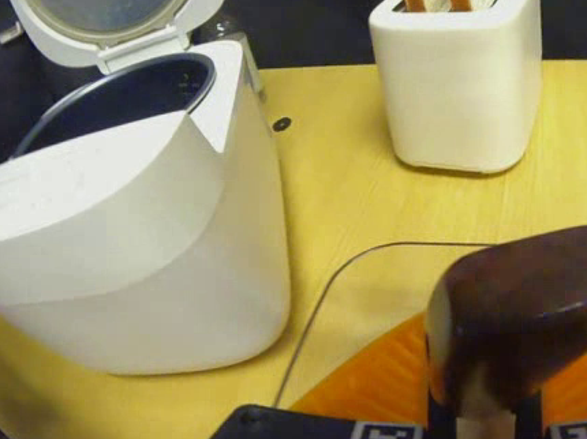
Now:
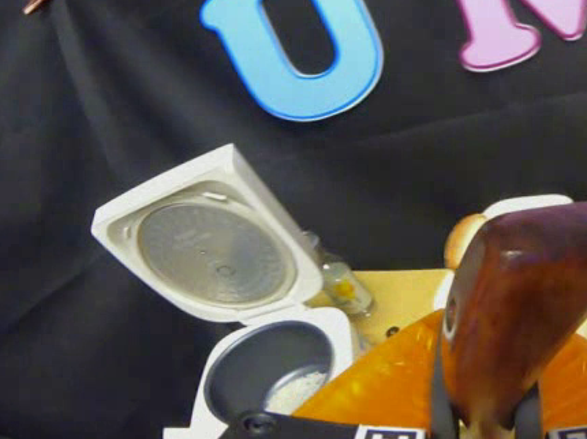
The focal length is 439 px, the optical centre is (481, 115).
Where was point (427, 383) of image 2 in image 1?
on the gripper
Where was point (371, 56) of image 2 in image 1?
out of view
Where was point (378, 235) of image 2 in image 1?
[282, 32]
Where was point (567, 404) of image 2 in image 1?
on the gripper
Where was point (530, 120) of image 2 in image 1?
out of view
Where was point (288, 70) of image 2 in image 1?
out of view
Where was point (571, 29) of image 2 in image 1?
out of view
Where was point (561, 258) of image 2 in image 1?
on the gripper
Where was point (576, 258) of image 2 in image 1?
on the gripper
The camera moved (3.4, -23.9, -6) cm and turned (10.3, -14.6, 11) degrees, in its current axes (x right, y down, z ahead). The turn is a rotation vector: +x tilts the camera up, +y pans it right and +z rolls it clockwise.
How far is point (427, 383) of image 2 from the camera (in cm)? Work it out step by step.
In image 1: it moves with the camera, so can't triangulate
Estimated depth ≈ 8.8 cm
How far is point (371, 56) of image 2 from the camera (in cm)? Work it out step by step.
In image 1: out of view, so can't triangulate
Estimated depth ≈ 64.6 cm
